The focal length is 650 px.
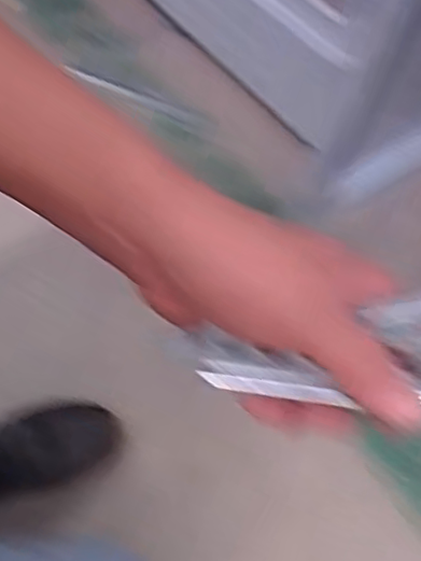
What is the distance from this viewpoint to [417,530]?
686 millimetres

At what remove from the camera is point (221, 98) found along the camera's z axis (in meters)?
1.174

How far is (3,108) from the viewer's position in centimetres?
27.9

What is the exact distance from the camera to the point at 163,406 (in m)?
0.735

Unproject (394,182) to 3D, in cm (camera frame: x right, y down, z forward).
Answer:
(27.9, -14.7, 100.0)

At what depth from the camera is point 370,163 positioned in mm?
992

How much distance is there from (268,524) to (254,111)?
2.262 feet

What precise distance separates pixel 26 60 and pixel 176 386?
49.0 cm

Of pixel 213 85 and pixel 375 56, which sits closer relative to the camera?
pixel 375 56

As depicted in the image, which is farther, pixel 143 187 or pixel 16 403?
pixel 16 403

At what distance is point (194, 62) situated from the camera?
1.196 metres

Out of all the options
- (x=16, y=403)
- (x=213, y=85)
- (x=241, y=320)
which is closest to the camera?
(x=241, y=320)

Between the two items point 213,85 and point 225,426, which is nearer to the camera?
point 225,426

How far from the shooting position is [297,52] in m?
0.958

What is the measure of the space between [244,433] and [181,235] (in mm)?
501

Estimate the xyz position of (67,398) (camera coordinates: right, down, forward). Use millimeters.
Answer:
(-168, 140, 760)

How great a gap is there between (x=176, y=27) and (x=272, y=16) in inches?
10.73

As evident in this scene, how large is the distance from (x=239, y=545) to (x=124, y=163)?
0.555m

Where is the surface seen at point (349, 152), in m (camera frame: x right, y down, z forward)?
(0.209, -0.191, 0.998)

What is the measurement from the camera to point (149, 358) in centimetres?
73.4

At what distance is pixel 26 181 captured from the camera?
28.6cm

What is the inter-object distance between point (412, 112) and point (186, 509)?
0.590m

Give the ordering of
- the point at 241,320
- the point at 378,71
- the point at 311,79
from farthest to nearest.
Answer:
the point at 311,79
the point at 378,71
the point at 241,320
